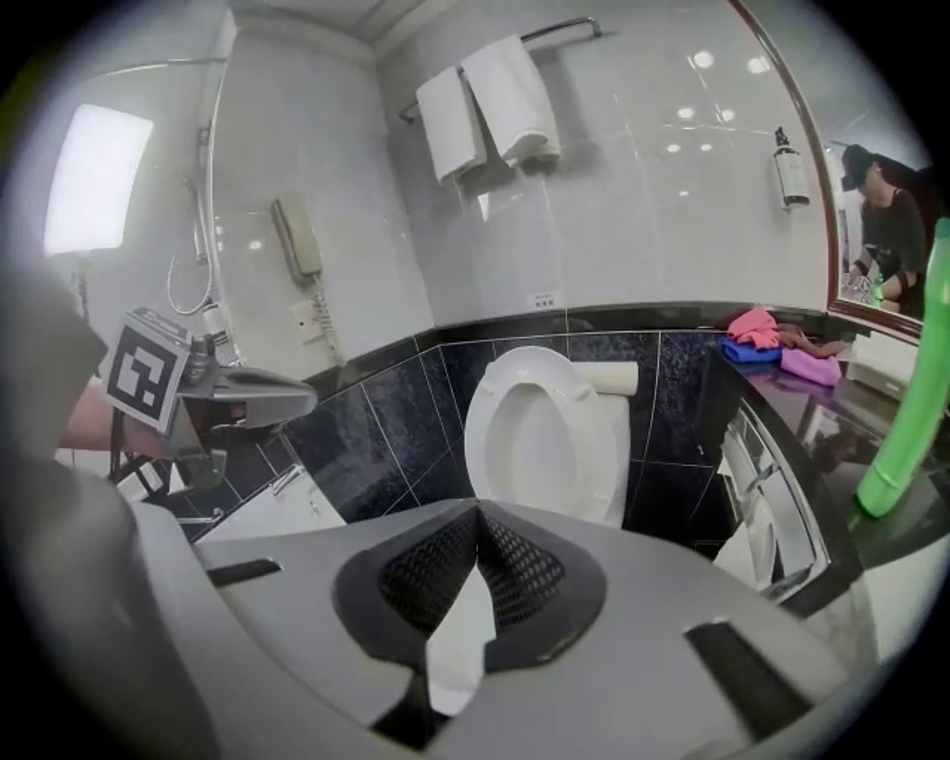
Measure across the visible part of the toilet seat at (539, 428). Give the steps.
Physical span ≈ 31.0 cm
Edges: (469, 414), (615, 445)
Span in the image = sqrt((615 - 469)^2 + (445 - 414)^2) = 149 px
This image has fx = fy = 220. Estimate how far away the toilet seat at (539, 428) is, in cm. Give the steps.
Depth = focal length * physical span / span in the image = 220 * 31.0 / 149 = 45.8 cm
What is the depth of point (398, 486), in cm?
67.5
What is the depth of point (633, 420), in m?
0.55
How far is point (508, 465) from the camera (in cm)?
52.6
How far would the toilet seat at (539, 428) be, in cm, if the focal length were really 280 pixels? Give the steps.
Depth = focal length * physical span / span in the image = 280 * 31.0 / 149 = 58.3 cm
